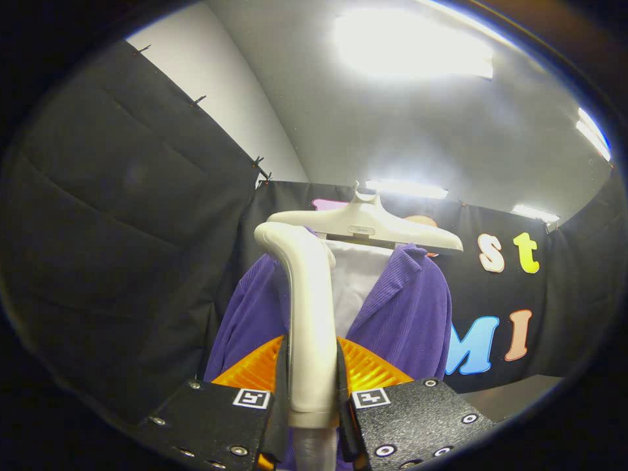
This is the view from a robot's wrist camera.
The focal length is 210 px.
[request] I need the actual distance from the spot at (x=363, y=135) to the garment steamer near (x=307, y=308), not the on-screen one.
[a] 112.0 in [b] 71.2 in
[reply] [a] 112.0 in
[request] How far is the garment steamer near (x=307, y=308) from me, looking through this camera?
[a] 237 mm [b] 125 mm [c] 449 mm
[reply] [b] 125 mm
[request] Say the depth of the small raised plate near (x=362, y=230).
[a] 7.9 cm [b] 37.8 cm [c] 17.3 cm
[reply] [b] 37.8 cm
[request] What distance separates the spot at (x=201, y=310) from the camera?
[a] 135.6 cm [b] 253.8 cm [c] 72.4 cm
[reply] [c] 72.4 cm
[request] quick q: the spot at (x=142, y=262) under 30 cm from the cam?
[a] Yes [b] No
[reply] [b] No
